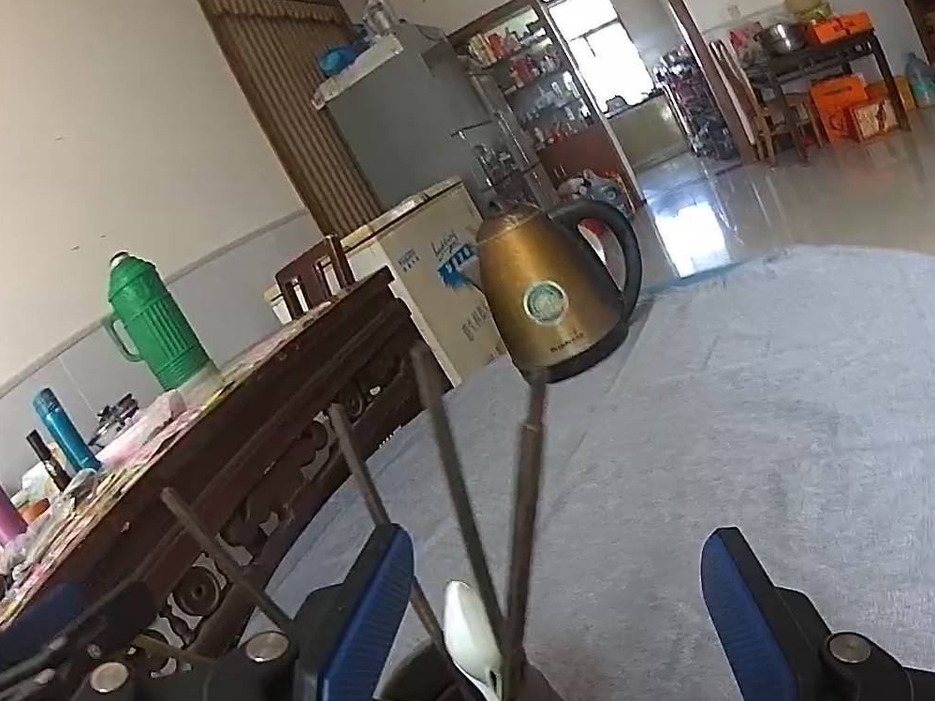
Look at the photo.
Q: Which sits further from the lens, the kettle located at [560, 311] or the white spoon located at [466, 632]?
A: The kettle, I'd say.
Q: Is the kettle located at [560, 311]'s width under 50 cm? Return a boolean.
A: true
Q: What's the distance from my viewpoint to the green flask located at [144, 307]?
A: Its depth is about 92.5 cm.
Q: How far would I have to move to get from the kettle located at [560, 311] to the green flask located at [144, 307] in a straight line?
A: About 85.3 cm apart.
